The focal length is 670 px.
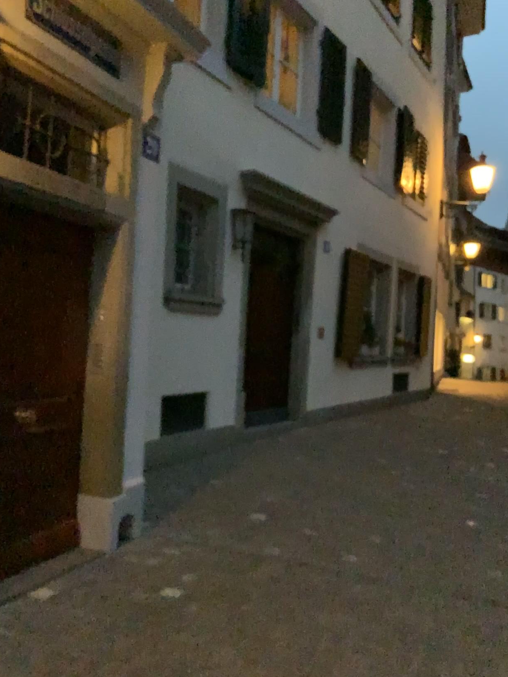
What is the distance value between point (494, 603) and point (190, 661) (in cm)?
168

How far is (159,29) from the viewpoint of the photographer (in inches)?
142

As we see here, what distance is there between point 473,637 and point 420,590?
0.48 meters

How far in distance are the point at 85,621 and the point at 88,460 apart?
105 cm

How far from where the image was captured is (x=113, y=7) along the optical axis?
3.37 meters

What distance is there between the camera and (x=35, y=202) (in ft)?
10.3

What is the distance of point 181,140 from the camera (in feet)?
16.0

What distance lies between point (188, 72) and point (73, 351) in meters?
2.18

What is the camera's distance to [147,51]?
3.74 m

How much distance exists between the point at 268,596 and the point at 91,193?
2.24 metres

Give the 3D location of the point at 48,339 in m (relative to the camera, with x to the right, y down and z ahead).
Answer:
(-1.09, 0.00, 3.52)

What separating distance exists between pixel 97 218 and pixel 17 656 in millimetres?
2186

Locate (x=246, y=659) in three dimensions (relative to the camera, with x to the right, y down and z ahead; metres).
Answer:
(-0.03, 1.27, 2.69)

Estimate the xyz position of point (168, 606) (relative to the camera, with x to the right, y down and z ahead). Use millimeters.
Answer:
(-391, 1233, 3100)

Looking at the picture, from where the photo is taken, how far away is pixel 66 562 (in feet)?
11.7

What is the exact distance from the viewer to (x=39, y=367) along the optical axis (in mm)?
3448

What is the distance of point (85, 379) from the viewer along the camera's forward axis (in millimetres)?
3790

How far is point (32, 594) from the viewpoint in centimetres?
313
